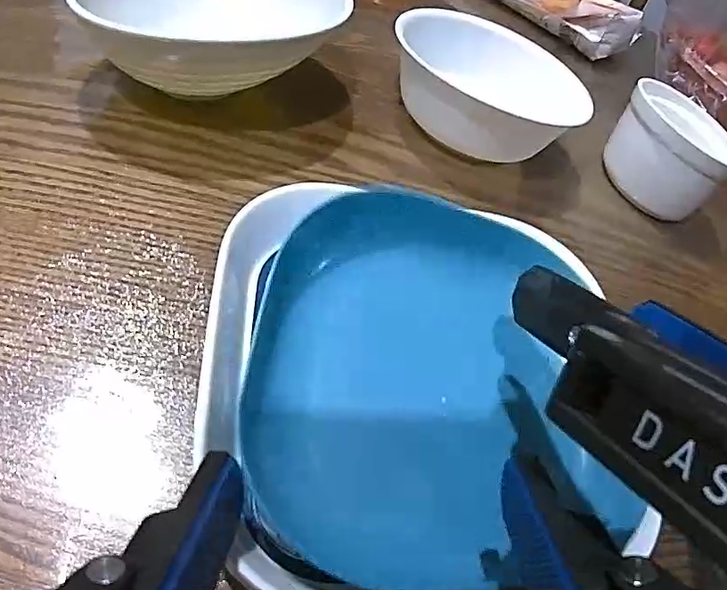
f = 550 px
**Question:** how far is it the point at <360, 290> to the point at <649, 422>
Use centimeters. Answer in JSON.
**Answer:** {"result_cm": 10.8}

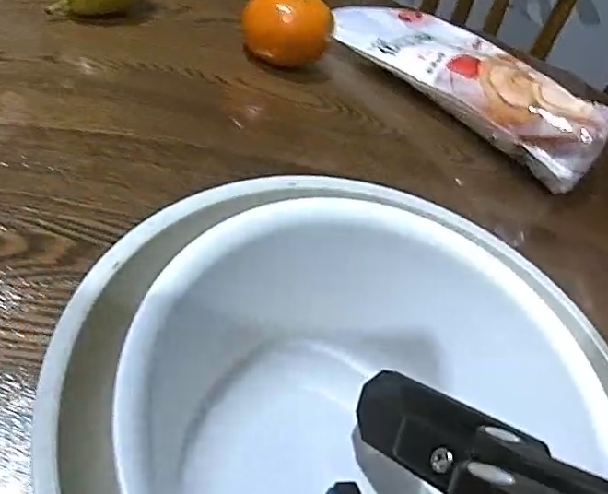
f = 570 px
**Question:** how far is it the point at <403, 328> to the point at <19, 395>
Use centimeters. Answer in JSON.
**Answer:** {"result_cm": 12.6}

